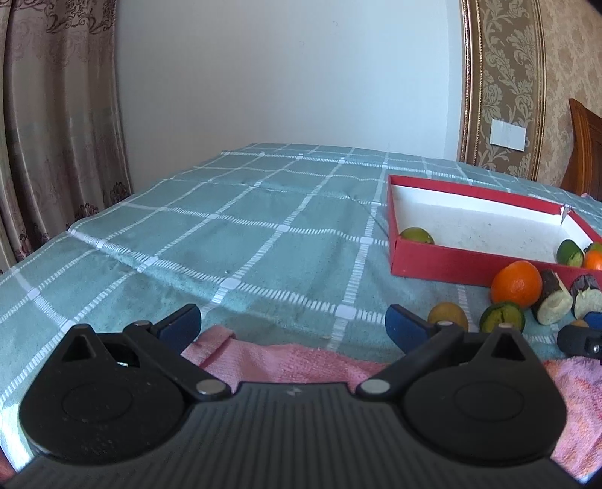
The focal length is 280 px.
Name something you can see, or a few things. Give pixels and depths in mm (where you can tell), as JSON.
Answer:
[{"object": "teal checked tablecloth", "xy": [245, 233], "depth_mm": 285}, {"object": "curtain", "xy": [57, 132]}]

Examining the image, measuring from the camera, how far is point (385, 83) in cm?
77.5

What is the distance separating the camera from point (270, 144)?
2.457ft

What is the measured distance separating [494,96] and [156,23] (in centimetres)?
119.9

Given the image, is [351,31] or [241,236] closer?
[241,236]

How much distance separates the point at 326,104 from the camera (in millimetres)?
827

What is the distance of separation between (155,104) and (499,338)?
1088 millimetres

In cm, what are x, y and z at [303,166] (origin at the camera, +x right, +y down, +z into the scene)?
(1.8, -13.3, 51.5)

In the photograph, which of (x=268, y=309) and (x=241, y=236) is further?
(x=241, y=236)

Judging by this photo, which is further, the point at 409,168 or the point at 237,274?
the point at 409,168

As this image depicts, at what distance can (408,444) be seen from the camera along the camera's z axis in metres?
0.038

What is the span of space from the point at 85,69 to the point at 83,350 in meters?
1.045

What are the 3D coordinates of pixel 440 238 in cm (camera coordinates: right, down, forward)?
(15.4, 0.0, 26.6)

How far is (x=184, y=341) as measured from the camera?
11.8 cm

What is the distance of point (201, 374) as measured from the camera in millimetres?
66

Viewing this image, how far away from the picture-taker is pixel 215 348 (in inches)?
5.21

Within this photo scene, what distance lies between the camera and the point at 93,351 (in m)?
0.063

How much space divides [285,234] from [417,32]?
2.903ft
